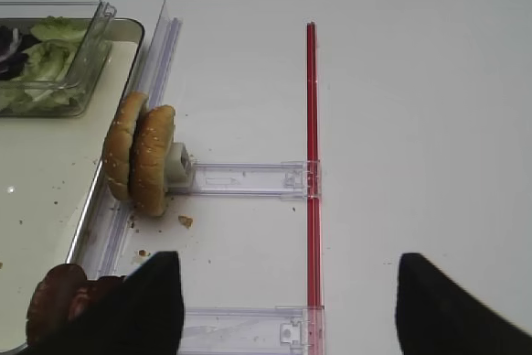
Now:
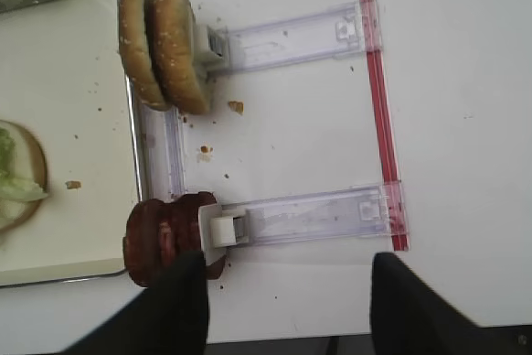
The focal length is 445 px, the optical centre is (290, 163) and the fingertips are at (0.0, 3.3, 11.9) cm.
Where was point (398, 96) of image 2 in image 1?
[329, 237]
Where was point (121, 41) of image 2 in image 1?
[113, 123]
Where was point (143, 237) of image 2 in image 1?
[59, 290]
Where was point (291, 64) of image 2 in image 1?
[243, 196]
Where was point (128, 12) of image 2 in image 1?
[128, 104]
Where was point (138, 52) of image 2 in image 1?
[124, 132]
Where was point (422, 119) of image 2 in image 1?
[348, 258]
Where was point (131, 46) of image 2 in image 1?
[120, 126]
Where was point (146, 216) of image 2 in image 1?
[69, 274]
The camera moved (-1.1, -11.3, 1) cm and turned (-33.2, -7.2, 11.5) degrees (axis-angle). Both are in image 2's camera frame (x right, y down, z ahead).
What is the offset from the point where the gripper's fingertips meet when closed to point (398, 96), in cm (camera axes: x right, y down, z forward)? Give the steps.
Same point in image 1: (329, 237)
Lens distortion: small
With the camera's turn undone = (329, 237) rotated by (33.2, 7.2, -11.5) degrees = (381, -50)
Parallax in y = -50 - 96 = -146 px
Pixels from centre = -50 - 163 = -213 px
Depth = (focal length × move down - pixels from centre × move ahead) / parallax = (445 × (-11.3) - (-213) × 1) / (-146) = (-5028.5 - (-213)) / (-146) = -4815.5 / (-146) = 33.0 cm
Right of the camera = (x - centre x) × depth / focal length = (398 - 290) × 33.0 / 445 = 8.0 cm
Down from the camera = (y - centre y) × depth / focal length = (96 - 163) × 33.0 / 445 = -5.0 cm
From the fingertips = (right, down, depth) - fingertips = (8.0, -5.0, 33.0) - (0.0, 3.3, 11.9) = (8.0, -8.3, 21.1) cm
Would closing now pinch that exact spot? no
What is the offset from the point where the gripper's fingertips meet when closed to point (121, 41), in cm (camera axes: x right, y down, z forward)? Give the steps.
Same point in image 1: (113, 123)
Lens distortion: small
With the camera's turn undone = (113, 123) rotated by (33.2, 7.2, -11.5) degrees = (109, -134)
Parallax in y = -134 - 41 = -175 px
Pixels from centre = -134 - 163 = -297 px
Depth = (focal length × move down - pixels from centre × move ahead) / parallax = (445 × (-11.3) - (-297) × 1) / (-175) = (-5028.5 - (-297)) / (-175) = -4731.5 / (-175) = 27.0 cm
Right of the camera = (x - centre x) × depth / focal length = (121 - 290) × 27.0 / 445 = -10.3 cm
Down from the camera = (y - centre y) × depth / focal length = (41 - 163) × 27.0 / 445 = -7.4 cm
From the fingertips = (right, down, depth) - fingertips = (-10.3, -7.4, 27.0) - (0.0, 3.3, 11.9) = (-10.3, -10.7, 15.1) cm
Would closing now pinch that exact spot? no
